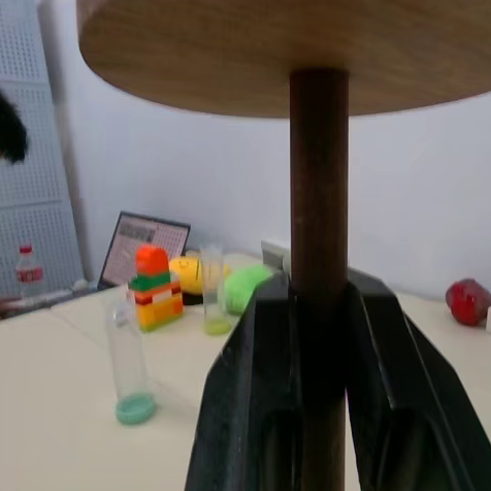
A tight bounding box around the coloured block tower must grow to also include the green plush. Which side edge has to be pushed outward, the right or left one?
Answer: Right.
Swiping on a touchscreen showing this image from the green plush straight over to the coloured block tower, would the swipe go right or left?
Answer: Left.
